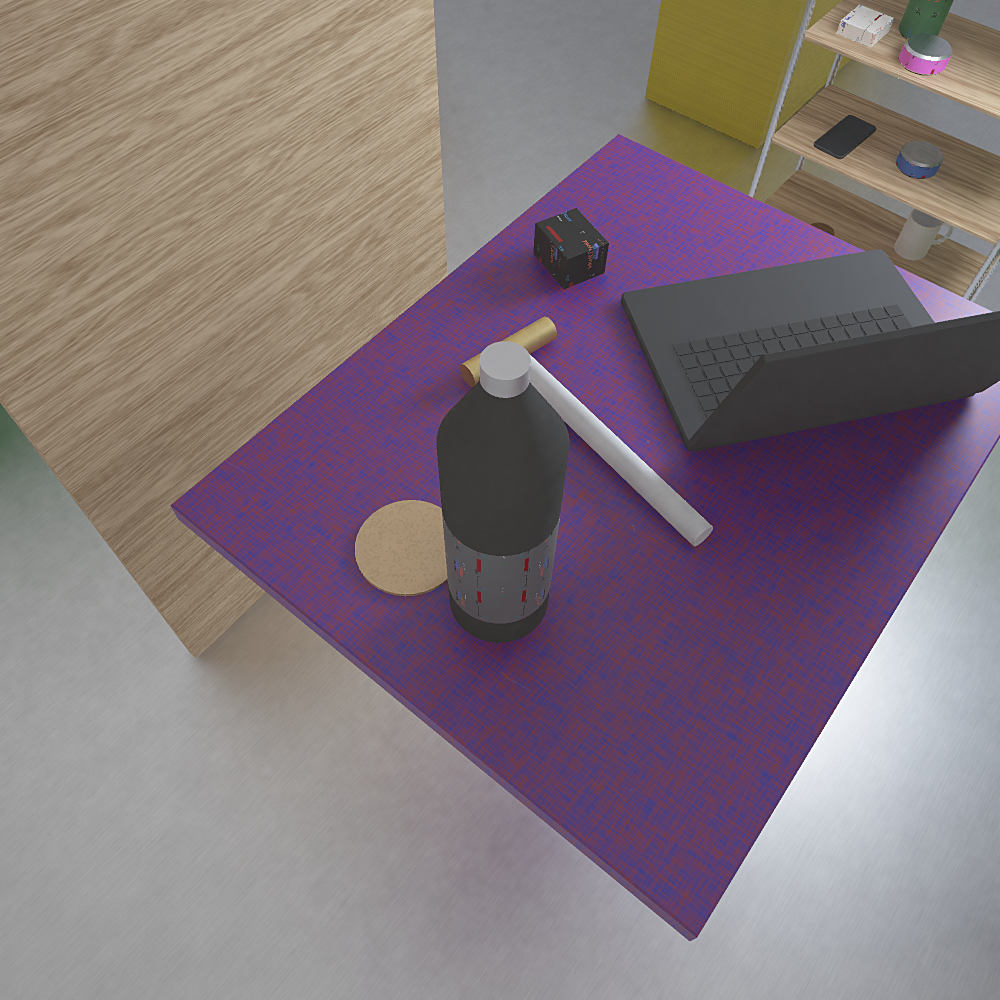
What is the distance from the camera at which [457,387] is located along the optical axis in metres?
0.89

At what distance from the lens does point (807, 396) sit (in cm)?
75.6

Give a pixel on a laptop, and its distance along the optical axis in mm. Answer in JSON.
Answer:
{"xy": [807, 382], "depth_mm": 717}

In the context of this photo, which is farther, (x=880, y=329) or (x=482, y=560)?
(x=880, y=329)

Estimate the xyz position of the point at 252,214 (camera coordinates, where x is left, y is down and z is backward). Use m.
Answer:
(0.331, -0.381, -1.140)

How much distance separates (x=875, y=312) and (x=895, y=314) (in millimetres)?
22

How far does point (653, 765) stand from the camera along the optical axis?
0.68 metres

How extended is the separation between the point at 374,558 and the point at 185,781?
0.98 m

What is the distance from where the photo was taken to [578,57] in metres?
2.77

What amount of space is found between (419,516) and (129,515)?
0.67 metres

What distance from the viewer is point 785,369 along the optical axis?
67.2 cm

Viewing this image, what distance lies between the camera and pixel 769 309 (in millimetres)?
938

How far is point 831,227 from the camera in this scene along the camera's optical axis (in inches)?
77.28

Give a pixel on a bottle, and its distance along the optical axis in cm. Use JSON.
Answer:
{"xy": [501, 497], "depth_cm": 54.0}

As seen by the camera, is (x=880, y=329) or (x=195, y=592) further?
(x=195, y=592)

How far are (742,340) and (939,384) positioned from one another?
7.75 inches

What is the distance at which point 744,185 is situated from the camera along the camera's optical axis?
243.6cm

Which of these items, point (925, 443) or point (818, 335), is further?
point (818, 335)

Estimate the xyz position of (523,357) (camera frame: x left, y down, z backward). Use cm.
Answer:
(-1.4, -8.3, -49.8)
